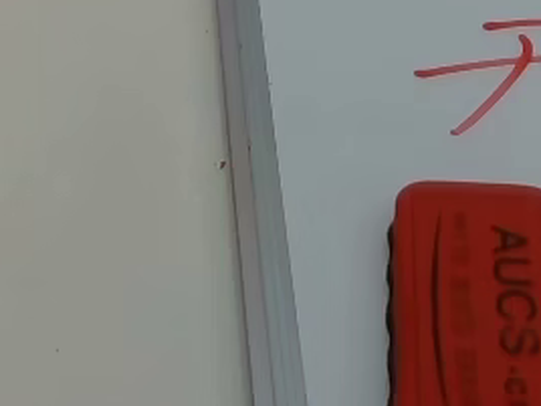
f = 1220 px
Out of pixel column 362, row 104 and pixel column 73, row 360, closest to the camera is pixel column 73, row 360.
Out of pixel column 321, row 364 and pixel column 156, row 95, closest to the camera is pixel column 321, row 364.
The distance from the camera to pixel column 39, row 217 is 45 centimeters.
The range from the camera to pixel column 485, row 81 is 50 centimeters.
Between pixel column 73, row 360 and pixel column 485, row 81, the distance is 21 centimeters.
